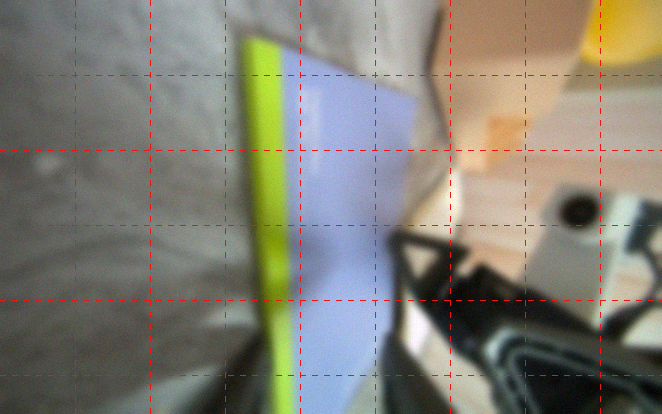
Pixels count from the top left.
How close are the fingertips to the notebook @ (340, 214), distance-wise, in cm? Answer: 5.6cm.
